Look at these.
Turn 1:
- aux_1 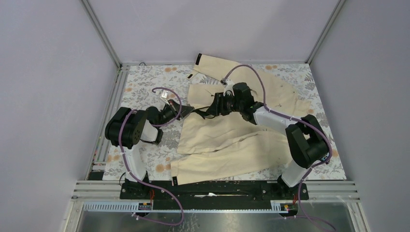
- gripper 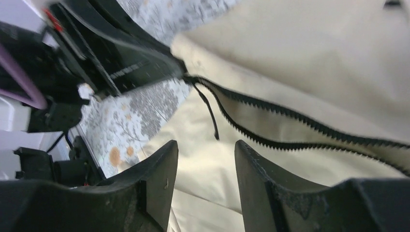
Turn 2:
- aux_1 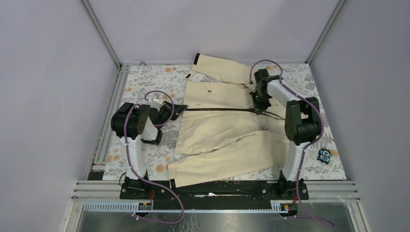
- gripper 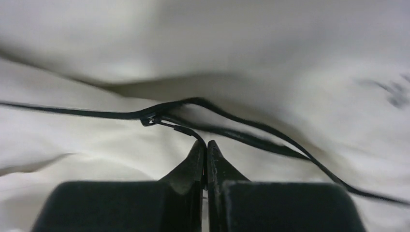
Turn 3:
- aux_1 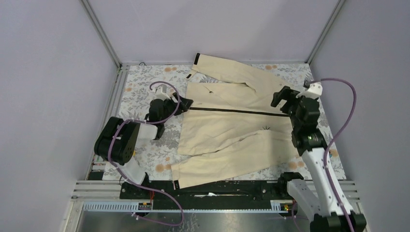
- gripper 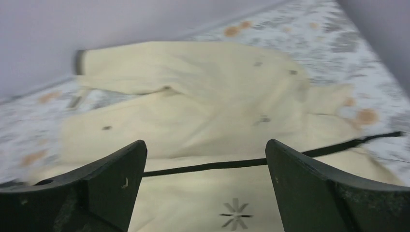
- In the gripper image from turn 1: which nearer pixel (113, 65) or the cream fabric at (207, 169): Pixel (113, 65)
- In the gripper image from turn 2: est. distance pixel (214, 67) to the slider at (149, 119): 7.2 centimetres
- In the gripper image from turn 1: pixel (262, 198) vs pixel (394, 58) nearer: Pixel (262, 198)
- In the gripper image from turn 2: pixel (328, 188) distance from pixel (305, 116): 13.5 centimetres
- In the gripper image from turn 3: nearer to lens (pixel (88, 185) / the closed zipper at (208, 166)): Pixel (88, 185)
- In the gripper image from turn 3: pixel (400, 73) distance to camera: 37.9 centimetres
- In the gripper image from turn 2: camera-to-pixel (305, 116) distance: 15.7 centimetres
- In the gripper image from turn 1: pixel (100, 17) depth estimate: 19.3 centimetres
